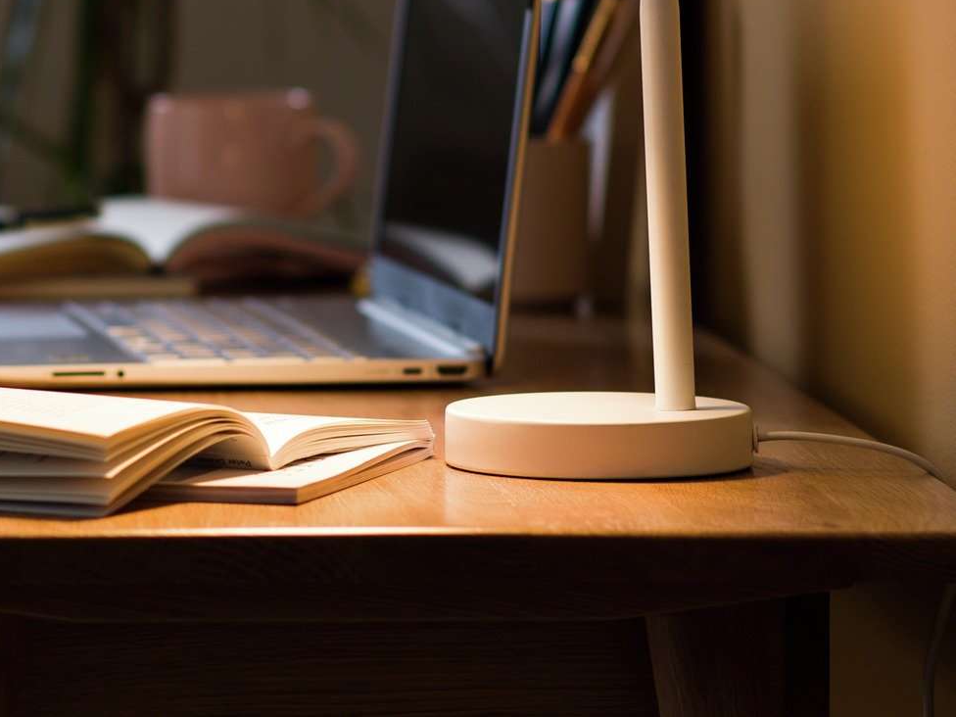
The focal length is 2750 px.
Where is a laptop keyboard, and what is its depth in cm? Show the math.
Position in the image: (211, 331)
Endpoints: (72, 310), (357, 353)
Apparent size = sqrt((357 - 72)^2 + (353 - 310)^2) = 288 px
True size: about 14.8 cm
Distance = focal length * true size / apparent size = 2750 * 14.8 / 288 = 141.3 cm
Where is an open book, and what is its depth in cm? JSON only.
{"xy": [21, 445], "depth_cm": 102.9}
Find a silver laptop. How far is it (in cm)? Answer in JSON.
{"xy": [407, 227], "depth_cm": 149.3}
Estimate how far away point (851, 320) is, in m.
1.266
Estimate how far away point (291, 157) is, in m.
1.795
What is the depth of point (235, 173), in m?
1.786
